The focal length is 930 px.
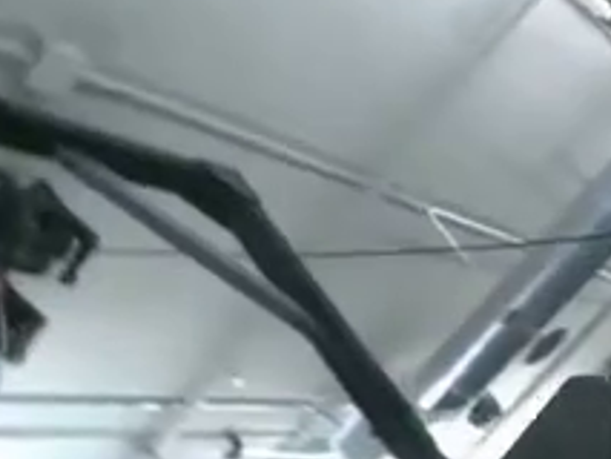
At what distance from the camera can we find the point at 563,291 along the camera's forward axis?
4122 millimetres

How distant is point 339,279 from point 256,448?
102.1 centimetres

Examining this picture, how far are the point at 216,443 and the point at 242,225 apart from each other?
10.052 ft

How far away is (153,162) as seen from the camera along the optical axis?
0.991 meters

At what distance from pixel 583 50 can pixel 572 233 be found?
0.924 meters

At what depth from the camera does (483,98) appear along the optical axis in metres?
3.333

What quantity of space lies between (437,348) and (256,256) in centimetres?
333.6

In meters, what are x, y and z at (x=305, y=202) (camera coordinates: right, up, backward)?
(0.014, 0.089, -3.184)

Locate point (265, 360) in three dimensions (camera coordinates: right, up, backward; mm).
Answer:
(-141, -520, -3820)

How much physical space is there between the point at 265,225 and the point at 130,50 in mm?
1543

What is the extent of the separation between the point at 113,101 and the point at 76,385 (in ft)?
3.872

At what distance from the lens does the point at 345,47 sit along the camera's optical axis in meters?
2.840

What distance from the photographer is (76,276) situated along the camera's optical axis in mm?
2747

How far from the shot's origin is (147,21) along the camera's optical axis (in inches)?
96.11

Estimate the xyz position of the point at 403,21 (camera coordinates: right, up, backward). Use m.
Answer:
(0.307, 0.640, -2.898)

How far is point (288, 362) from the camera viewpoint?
12.810 feet

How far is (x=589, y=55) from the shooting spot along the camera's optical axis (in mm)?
3500

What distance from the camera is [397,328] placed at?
3968 millimetres
